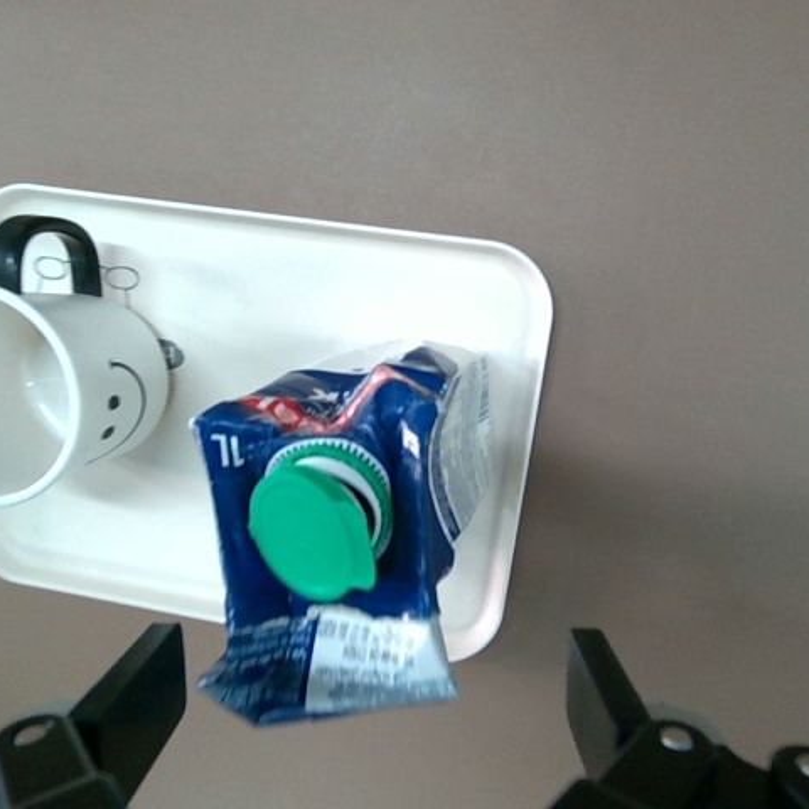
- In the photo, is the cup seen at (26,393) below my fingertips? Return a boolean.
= False
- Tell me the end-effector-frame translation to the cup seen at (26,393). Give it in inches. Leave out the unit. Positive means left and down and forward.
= +7.4, -1.9, +6.6
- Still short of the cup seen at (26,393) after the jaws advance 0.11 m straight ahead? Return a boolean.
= True
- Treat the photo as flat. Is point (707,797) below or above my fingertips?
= Below
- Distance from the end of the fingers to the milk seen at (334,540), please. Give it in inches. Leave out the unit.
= 1.7
